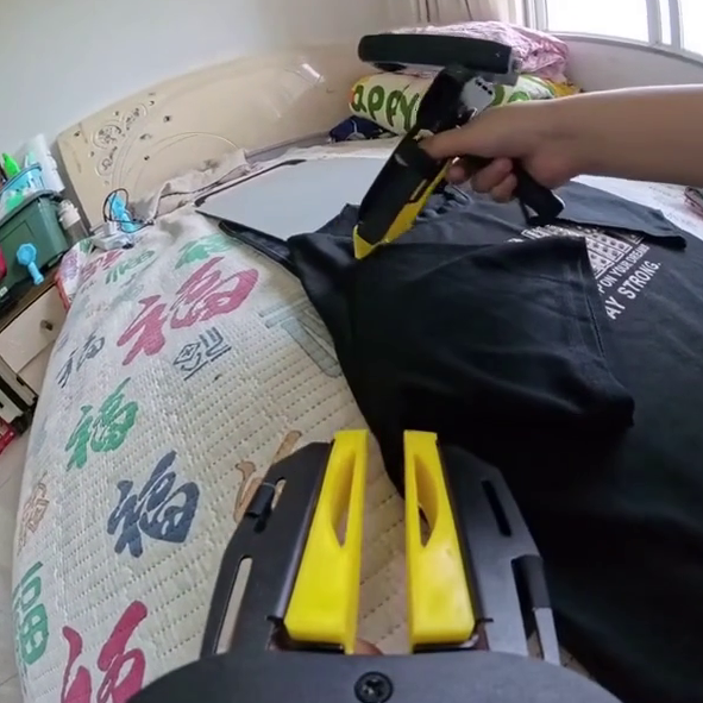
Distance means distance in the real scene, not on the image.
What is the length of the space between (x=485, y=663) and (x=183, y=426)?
236 millimetres

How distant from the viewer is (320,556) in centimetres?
6.8

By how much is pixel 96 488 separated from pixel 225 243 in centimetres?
45.6

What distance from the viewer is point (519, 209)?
1.280 feet

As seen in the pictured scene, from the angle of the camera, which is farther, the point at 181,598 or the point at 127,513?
the point at 127,513

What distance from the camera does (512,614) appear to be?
0.158ft

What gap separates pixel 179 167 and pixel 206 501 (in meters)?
1.84

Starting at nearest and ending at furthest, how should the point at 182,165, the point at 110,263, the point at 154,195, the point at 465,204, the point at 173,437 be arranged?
the point at 173,437 < the point at 465,204 < the point at 110,263 < the point at 154,195 < the point at 182,165

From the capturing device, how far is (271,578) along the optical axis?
2.42 inches

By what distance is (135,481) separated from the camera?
195 mm

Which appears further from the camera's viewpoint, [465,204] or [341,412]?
[465,204]

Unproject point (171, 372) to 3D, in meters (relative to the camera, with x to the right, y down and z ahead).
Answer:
(-0.163, 0.013, 0.283)

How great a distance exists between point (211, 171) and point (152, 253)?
91.1cm

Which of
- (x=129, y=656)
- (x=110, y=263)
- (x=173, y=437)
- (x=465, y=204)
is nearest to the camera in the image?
(x=129, y=656)

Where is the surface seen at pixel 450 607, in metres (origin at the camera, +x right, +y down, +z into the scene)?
(0.020, 0.051, 0.053)

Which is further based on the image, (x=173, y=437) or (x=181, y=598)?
(x=173, y=437)

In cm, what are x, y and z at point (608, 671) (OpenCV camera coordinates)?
(10.0, 11.8, 6.3)

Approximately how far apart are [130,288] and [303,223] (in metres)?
0.35

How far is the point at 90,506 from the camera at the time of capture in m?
0.19

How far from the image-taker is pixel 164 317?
39.1cm

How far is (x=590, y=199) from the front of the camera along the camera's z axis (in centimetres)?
41.6

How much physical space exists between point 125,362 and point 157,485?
8.17 inches

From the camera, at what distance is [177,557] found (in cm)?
14.5
